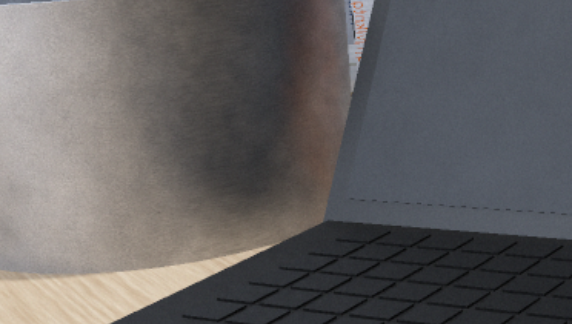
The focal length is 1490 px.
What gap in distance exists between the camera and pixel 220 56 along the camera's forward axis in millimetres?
615

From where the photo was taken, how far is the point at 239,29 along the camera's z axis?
617 mm

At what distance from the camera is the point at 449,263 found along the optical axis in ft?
1.781

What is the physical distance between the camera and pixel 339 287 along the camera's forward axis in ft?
1.745

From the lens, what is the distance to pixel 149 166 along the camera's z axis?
61.6 cm

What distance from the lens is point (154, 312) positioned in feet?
1.732

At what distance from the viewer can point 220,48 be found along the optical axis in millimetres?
614

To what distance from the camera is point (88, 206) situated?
0.622 meters

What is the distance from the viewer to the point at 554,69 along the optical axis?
587 millimetres
